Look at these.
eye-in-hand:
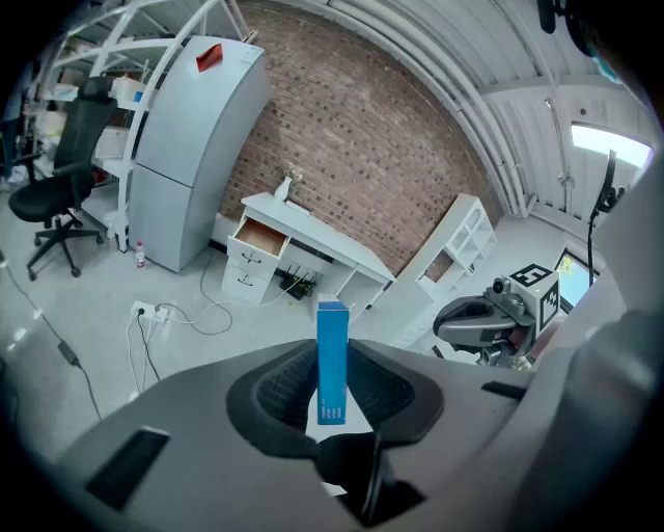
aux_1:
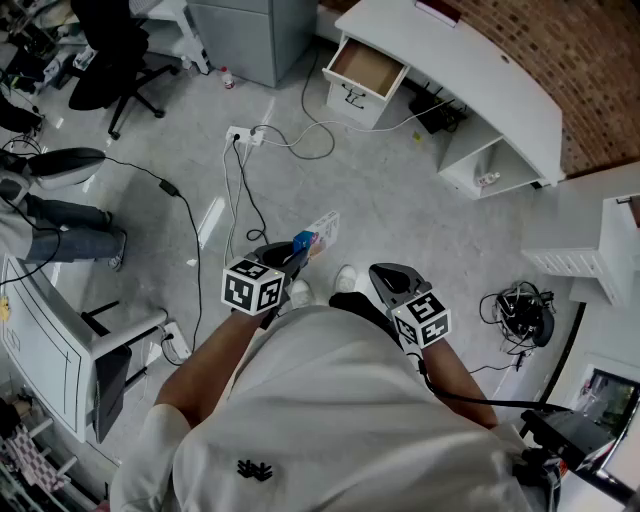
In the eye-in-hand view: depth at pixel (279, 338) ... 114.6 centimetres.
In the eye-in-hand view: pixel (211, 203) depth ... 107.9 centimetres.
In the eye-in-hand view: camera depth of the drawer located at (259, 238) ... 105.2 centimetres.
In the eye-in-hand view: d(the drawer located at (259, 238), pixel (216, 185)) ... 62.3 centimetres.
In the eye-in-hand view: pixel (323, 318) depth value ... 11.0 centimetres.
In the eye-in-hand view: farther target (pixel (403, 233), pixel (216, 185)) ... Pixel (403, 233).
